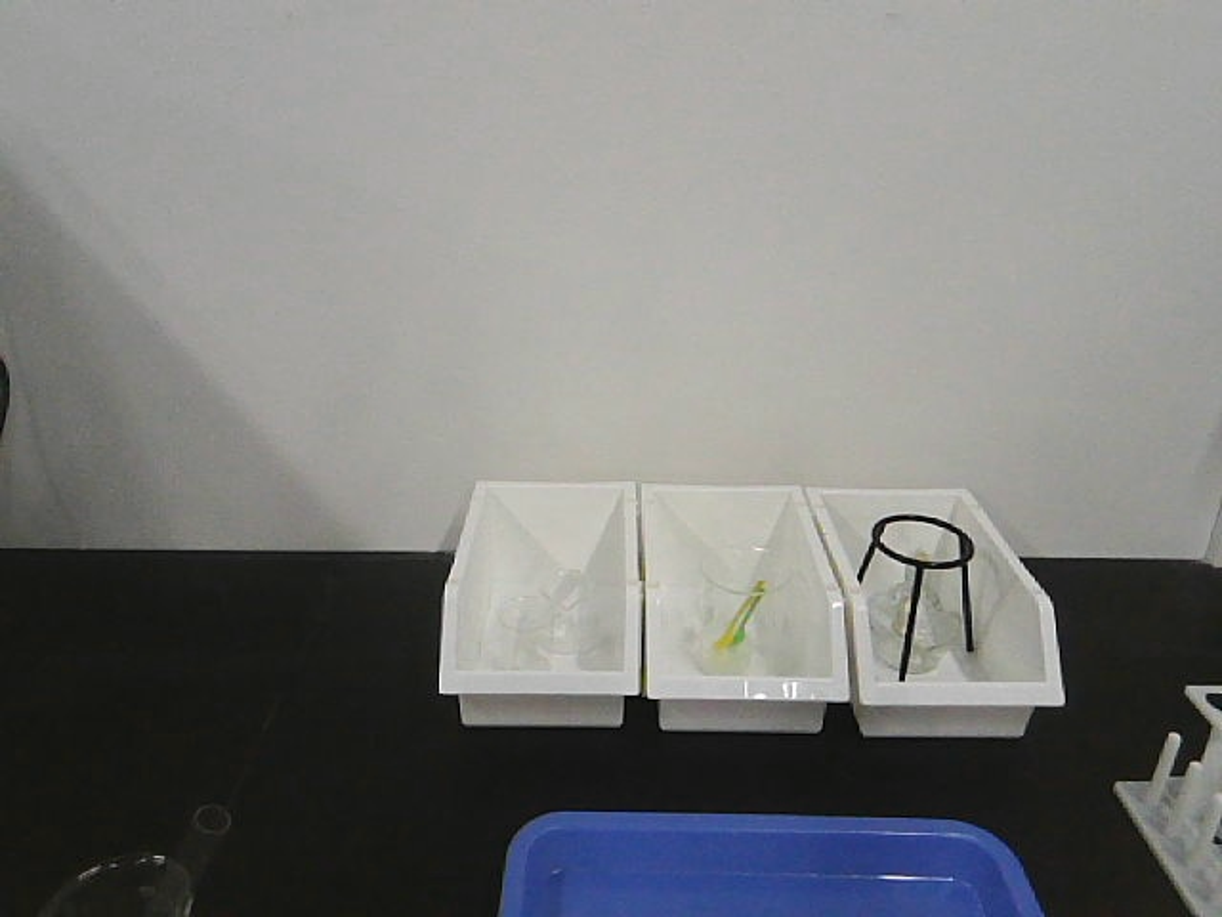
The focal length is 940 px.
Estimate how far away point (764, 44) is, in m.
0.799
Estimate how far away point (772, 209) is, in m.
0.855
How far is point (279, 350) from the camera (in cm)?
91.6
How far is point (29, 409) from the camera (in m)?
0.940
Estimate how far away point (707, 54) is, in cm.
80.3
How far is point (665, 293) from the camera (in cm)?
88.5
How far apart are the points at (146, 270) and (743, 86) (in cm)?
57.7
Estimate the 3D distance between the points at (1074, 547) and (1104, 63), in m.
0.476
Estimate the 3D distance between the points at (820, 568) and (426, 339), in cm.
42.6
